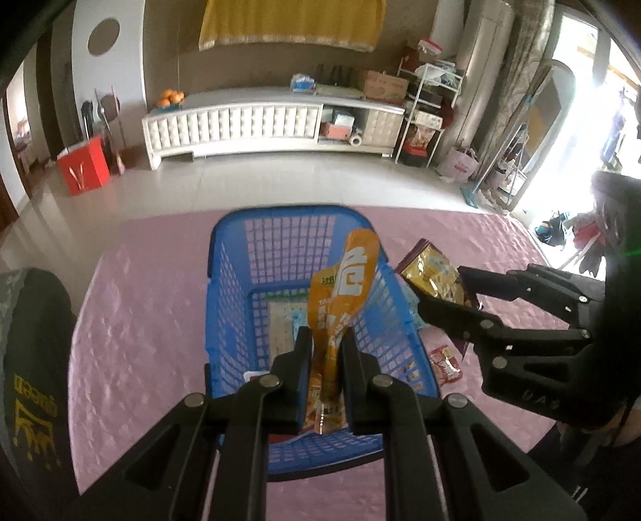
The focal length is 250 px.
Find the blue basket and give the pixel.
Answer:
(224, 281)

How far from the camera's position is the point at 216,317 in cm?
18.6

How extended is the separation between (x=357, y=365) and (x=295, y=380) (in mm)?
23

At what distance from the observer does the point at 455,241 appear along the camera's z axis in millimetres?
492

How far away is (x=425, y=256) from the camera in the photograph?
0.162 meters

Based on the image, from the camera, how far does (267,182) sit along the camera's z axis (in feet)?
4.157

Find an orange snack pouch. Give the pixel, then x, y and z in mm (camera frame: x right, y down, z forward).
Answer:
[346,289], at (9, 8, 99)

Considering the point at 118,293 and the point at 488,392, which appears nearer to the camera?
the point at 488,392

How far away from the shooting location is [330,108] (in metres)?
1.310

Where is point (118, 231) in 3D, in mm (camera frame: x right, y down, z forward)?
(-422, -76, 368)

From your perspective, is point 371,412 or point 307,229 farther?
point 307,229

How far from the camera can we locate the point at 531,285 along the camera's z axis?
0.124 m

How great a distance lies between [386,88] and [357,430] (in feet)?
5.733

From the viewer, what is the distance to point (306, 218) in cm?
28.7

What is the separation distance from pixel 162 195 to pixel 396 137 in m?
1.567

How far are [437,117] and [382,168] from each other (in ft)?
1.862

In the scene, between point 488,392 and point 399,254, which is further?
point 399,254

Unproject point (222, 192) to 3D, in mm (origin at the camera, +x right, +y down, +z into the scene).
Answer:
(-535, -398, 1169)

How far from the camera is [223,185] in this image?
1205 millimetres
